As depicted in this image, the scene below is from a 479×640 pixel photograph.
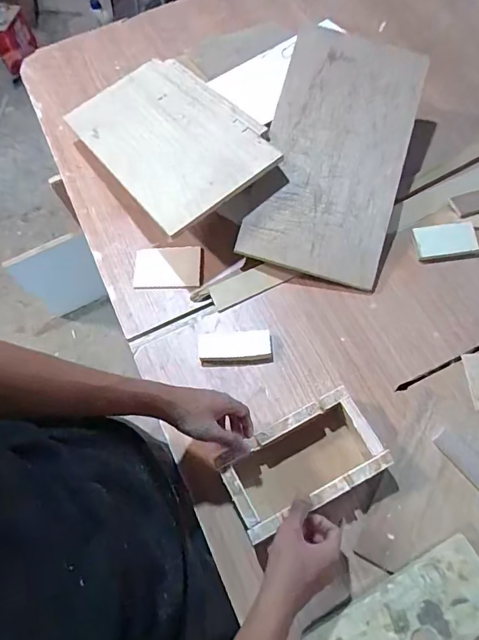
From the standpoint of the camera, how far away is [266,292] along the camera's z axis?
0.717m

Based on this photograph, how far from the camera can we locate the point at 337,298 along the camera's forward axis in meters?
0.708

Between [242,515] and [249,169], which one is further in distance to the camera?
[249,169]

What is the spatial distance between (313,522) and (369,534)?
0.279 feet

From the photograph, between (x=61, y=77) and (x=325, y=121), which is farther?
(x=61, y=77)

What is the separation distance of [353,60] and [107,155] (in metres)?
0.460

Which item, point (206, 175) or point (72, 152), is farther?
point (72, 152)

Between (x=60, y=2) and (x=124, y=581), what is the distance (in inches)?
99.29

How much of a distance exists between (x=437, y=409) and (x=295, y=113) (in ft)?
1.719

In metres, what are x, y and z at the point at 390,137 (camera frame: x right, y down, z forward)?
(0.255, -0.307, 0.736)

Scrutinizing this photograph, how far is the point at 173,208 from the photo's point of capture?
0.698 meters

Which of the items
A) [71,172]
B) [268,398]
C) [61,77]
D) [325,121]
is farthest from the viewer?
[61,77]

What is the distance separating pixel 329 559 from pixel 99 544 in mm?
270

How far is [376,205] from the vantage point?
0.722 m

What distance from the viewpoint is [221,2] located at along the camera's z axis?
0.956 meters

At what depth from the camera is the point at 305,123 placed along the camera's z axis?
2.410 ft

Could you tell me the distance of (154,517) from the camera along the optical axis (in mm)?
450

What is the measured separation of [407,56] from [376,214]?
0.915 feet

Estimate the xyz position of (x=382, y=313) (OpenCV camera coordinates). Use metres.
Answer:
(0.227, -0.010, 0.693)

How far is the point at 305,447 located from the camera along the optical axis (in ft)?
2.035

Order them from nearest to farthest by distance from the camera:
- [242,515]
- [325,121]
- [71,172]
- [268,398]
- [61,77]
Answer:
[242,515] < [268,398] < [325,121] < [71,172] < [61,77]

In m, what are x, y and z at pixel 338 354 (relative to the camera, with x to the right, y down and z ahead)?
(0.154, 0.054, 0.675)

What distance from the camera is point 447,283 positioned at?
0.708 m
